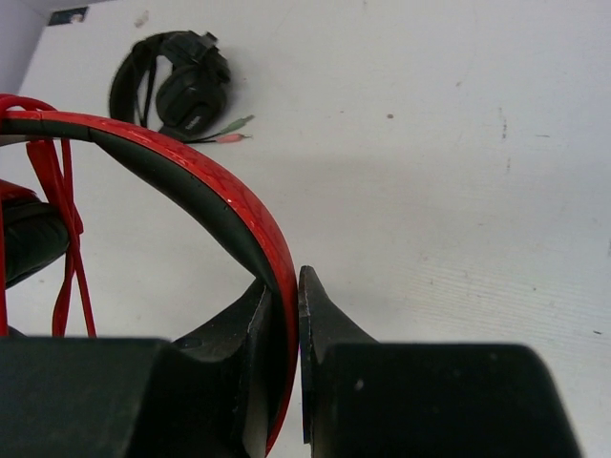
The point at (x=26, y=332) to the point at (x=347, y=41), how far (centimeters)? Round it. 58
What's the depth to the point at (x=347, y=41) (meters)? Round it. 0.44
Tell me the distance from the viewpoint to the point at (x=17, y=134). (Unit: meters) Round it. 0.12
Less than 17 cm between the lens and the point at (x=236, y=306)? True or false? true
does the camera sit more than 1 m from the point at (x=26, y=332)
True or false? false
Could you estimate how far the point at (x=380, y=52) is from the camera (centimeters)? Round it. 42
